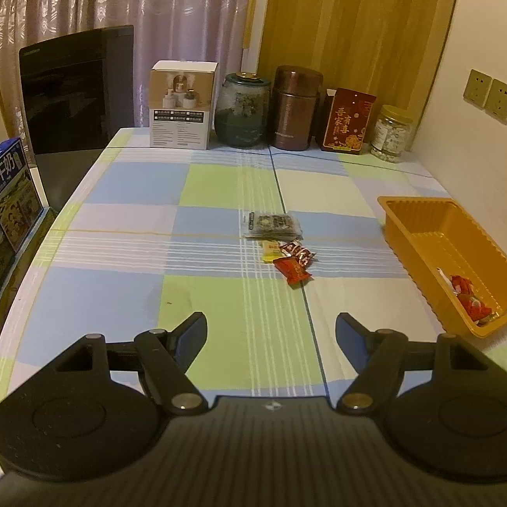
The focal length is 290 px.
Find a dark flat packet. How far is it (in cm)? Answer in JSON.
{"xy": [274, 225], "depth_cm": 42.6}
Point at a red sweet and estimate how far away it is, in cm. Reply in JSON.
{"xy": [293, 271], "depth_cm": 37.5}
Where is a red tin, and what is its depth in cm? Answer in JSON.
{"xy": [346, 121], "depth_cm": 64.3}
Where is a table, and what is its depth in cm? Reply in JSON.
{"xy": [124, 187], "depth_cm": 47.1}
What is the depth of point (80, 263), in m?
0.335
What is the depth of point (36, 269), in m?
0.309
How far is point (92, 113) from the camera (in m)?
0.661
